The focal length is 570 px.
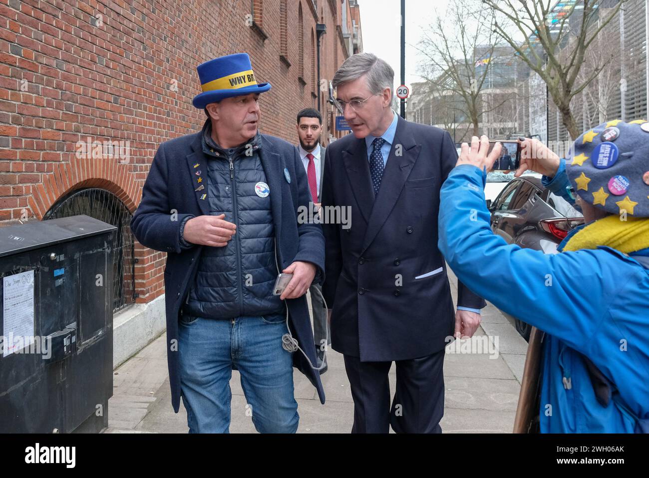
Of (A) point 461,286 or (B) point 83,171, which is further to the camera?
(B) point 83,171

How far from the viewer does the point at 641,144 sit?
4.88 ft

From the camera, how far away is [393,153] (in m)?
2.85

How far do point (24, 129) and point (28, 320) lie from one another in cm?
162

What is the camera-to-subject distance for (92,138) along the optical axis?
4.94 m

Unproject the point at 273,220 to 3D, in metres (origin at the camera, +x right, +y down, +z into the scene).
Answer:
(-0.24, -0.09, 2.68)

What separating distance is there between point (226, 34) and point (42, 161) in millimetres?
5628

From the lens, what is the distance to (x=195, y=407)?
2646mm

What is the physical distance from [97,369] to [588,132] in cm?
329

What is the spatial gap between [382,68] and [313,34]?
21.4m

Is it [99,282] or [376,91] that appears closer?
[376,91]

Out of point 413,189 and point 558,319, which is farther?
point 413,189

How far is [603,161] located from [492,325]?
5.84 m

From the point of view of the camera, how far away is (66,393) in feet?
11.0

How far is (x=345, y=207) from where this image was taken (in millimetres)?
2934

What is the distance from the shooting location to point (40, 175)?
4.14 meters

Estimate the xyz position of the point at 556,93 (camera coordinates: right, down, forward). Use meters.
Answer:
(7.21, -4.52, 17.66)

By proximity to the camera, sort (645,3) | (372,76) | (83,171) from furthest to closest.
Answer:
(645,3)
(83,171)
(372,76)

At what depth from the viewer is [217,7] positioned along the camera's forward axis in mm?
8547

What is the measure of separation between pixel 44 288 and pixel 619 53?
111 feet

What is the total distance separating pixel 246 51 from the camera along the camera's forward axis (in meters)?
10.5

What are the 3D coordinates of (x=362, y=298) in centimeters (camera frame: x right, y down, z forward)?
(19, 30, 284)

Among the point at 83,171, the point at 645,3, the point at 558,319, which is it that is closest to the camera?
the point at 558,319
